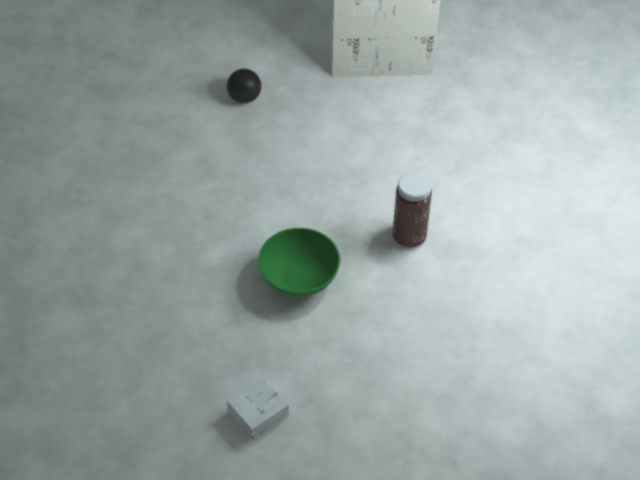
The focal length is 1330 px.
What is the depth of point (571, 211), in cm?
238.1
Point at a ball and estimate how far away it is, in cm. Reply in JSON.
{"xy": [244, 86], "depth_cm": 249.1}
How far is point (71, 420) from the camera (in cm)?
209.9
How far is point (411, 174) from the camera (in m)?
2.244
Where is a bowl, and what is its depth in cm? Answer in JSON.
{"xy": [299, 261], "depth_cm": 229.7}
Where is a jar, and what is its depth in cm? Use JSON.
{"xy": [412, 209], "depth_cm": 223.7}
